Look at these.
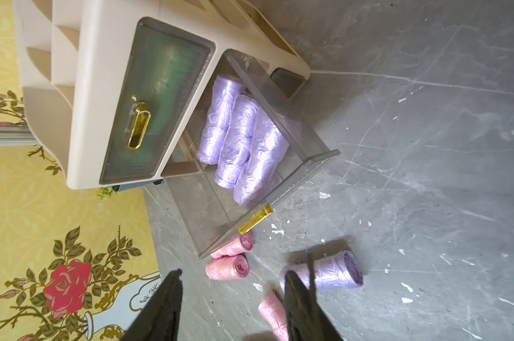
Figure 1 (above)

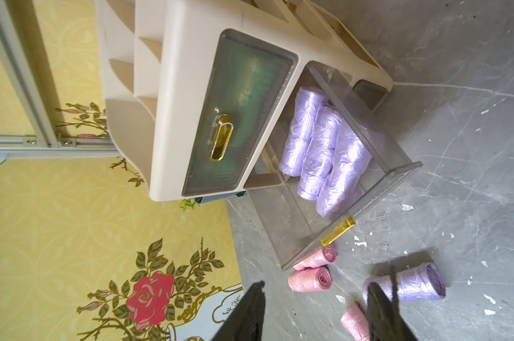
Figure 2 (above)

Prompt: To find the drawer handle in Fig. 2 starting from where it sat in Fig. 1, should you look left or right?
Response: Right.

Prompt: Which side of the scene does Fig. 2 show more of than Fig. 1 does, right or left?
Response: Left.

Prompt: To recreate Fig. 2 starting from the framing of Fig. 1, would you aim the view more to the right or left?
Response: Left.

